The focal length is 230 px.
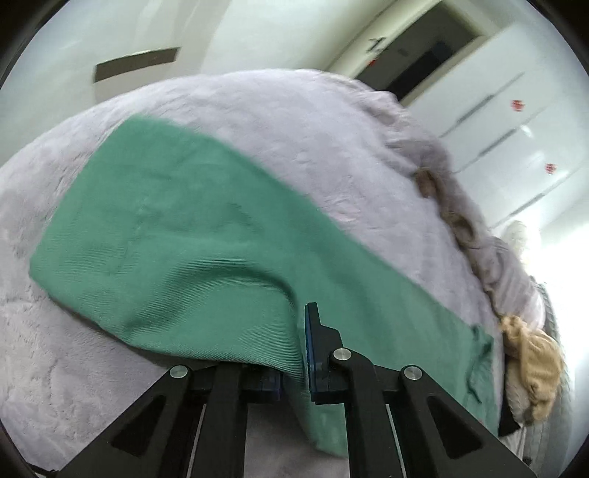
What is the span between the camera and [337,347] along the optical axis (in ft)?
0.277

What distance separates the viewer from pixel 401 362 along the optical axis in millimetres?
184

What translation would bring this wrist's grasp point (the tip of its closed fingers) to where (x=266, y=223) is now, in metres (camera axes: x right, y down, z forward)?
(-0.019, -0.052, 0.022)

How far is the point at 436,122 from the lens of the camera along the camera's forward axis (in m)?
1.493

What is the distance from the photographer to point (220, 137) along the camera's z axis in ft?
0.563

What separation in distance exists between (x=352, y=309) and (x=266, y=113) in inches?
9.21

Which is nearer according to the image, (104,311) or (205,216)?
(104,311)

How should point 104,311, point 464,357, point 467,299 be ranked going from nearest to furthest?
point 104,311
point 464,357
point 467,299

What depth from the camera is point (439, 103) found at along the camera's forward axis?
1361 millimetres

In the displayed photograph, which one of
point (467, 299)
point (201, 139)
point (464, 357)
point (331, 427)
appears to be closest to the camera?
point (331, 427)

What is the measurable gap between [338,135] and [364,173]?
0.252 ft

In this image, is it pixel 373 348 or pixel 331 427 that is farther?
pixel 373 348

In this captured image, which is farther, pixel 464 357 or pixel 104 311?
pixel 464 357

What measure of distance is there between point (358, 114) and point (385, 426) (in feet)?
1.897

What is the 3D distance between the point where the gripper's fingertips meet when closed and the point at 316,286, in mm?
37

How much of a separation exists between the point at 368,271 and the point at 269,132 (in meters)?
0.177

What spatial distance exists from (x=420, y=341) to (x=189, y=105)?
0.343 metres

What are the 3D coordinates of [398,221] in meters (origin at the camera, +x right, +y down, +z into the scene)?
(0.159, -0.044, 0.322)

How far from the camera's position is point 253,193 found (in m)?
0.156

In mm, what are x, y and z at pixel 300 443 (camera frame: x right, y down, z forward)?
(4, 129, 110)

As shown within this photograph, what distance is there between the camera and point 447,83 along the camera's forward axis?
1.198m

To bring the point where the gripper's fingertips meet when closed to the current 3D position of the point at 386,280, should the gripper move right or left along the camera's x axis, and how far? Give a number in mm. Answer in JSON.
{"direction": "right", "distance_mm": 97}

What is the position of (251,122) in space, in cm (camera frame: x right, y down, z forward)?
(-4.5, -13.4, 20.9)

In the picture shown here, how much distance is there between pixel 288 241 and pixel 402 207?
28.6cm

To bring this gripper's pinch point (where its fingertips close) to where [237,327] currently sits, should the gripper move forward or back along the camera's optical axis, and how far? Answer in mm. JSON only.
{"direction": "back", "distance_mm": 43}

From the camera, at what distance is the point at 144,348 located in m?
0.082

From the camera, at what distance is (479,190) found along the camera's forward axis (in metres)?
1.609
